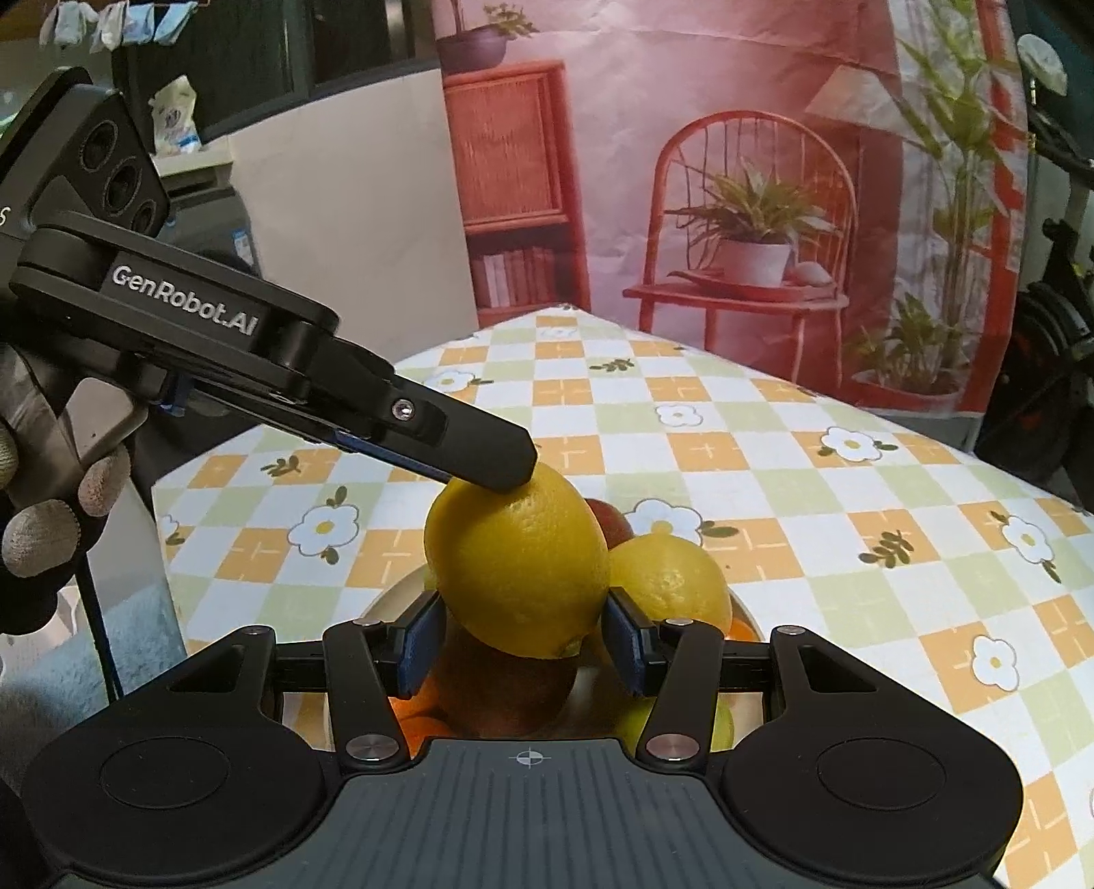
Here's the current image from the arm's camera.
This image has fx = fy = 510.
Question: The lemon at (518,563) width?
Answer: 0.045 m

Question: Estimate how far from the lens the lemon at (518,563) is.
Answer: 0.120 m

